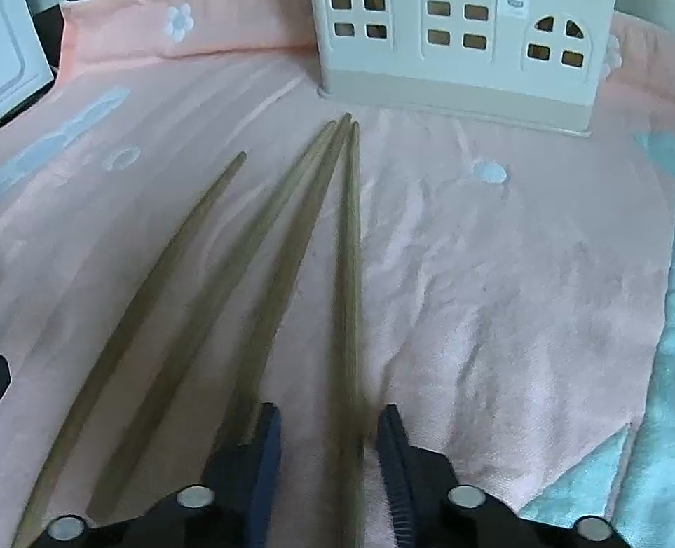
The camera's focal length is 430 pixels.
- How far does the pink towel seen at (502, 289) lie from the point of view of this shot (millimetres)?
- 159mm or so.
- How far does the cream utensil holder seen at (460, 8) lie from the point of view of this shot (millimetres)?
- 211mm or so.
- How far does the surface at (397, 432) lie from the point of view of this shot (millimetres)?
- 103mm or so.
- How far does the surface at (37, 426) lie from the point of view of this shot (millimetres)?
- 131mm or so.
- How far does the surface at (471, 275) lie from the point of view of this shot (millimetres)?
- 166mm or so.
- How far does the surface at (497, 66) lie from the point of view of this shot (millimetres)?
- 230mm or so.
